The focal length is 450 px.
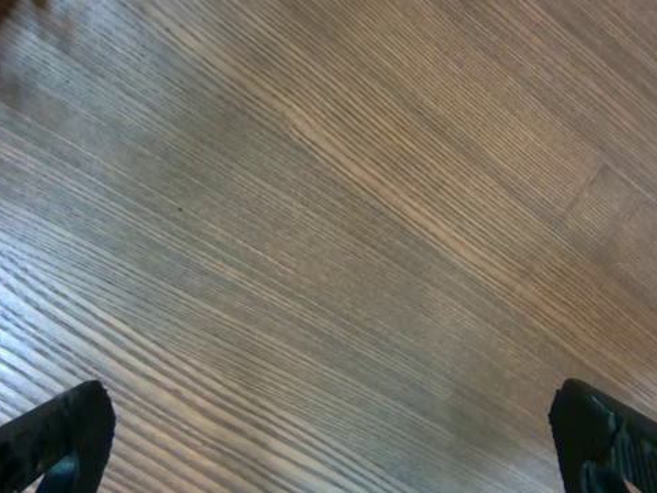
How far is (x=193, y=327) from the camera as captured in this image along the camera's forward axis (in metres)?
0.22

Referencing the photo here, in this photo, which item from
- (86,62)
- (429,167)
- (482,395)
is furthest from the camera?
(482,395)

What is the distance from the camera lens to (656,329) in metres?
0.28

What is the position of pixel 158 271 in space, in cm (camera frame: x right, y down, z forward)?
(-8.3, 1.2, 21.8)

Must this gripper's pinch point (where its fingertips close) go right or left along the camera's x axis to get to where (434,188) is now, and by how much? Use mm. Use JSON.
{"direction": "right", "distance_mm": 57}

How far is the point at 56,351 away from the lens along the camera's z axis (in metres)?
0.21

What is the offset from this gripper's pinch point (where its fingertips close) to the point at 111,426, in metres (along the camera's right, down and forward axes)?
(-0.049, 0.006, 0.003)

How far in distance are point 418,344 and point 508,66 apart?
0.531 feet

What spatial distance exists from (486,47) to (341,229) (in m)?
0.13

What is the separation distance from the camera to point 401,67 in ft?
0.76

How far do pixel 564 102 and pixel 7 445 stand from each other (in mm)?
283

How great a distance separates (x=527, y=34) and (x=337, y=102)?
11.5cm

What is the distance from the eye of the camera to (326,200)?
0.23 meters

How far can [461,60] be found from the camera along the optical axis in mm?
236

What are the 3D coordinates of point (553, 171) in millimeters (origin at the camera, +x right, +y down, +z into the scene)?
(130, -43, 254)

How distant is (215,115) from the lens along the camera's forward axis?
21.5cm

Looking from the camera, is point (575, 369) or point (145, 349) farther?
point (575, 369)

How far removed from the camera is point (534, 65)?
0.24m

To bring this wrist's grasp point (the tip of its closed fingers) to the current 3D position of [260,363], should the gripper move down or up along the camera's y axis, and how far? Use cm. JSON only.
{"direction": "down", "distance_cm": 2.7}

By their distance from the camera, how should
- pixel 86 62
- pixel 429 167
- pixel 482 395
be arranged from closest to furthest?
pixel 86 62, pixel 429 167, pixel 482 395

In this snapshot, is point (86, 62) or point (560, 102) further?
point (560, 102)

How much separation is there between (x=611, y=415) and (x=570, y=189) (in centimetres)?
21.4

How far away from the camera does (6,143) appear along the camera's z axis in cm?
20.0

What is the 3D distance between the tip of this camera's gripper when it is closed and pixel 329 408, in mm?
158

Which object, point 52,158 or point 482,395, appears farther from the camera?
point 482,395

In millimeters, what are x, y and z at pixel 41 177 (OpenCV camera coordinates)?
(-131, -32, 204)
